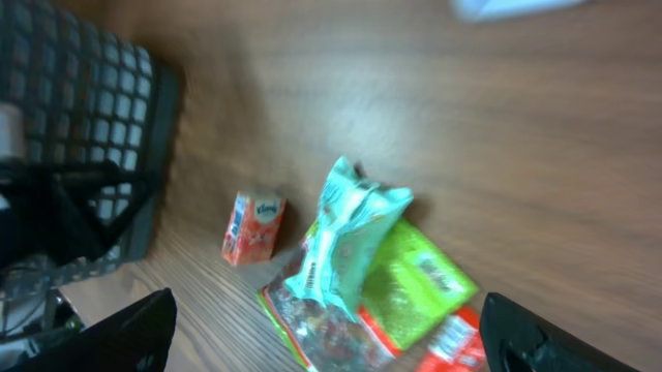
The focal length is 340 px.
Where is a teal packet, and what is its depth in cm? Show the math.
Location: (359, 207)
Edges: (318, 301), (372, 181)
Apparent size = sqrt((372 - 318)^2 + (301 - 181)^2) = 132 px
Actual size ≈ 11.0 cm
Distance = focal length * actual size / apparent size = 340 * 11.0 / 132 = 28.3 cm
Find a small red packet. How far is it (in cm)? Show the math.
Location: (256, 217)
Edges: (243, 263), (262, 194)
Apparent size = sqrt((262 - 243)^2 + (263 - 194)^2) = 72 px
Actual size ≈ 7.3 cm
Distance = focal length * actual size / apparent size = 340 * 7.3 / 72 = 34.5 cm
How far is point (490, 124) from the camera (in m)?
0.251
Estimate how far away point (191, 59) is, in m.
0.492
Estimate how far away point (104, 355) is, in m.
0.066
